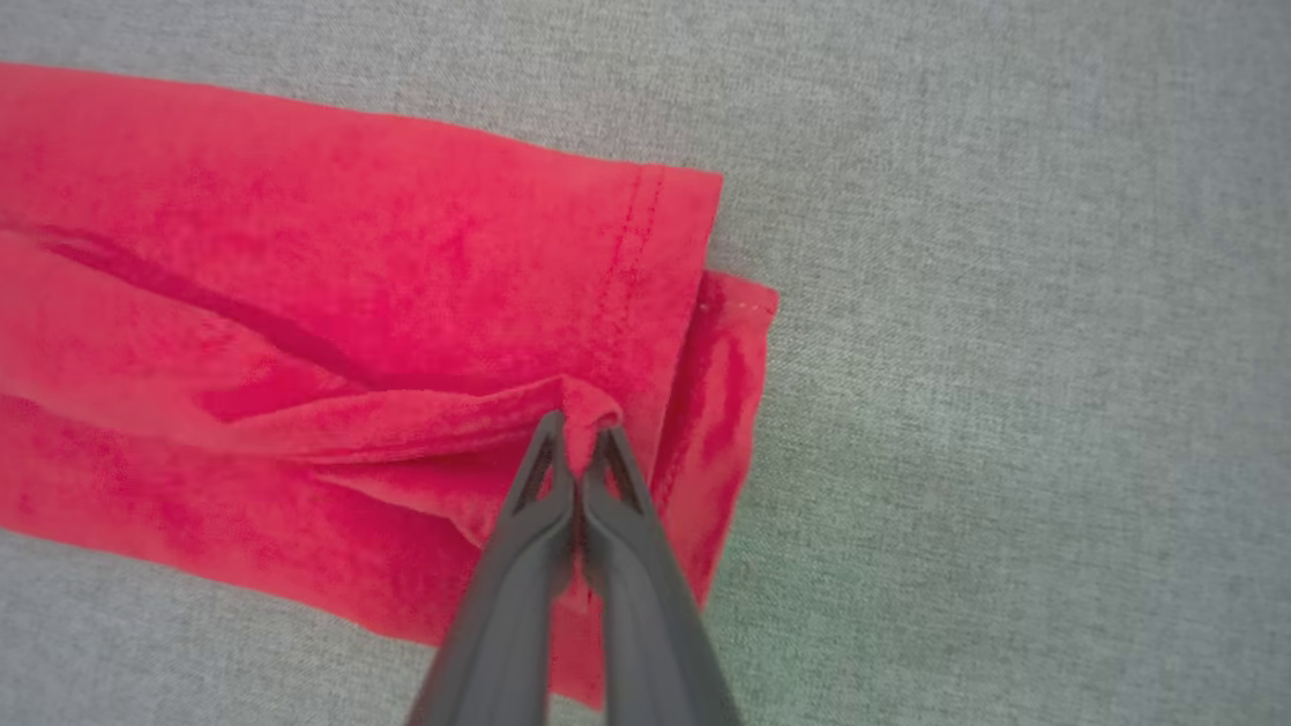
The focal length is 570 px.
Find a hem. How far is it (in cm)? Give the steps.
Pixel: (641, 259)
Endpoints: (607, 304), (689, 323)
Span in pixels = √((689 − 607)² + (323 − 304)²) = 84 px
Physical span ≈ 1.6 cm
Distance from the camera = focal length × physical span ÷ span in pixels = 570 × 1.6 ÷ 84 = 10.9 cm
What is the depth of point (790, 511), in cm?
12.6
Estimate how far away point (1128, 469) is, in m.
0.122
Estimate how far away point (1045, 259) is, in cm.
13.2
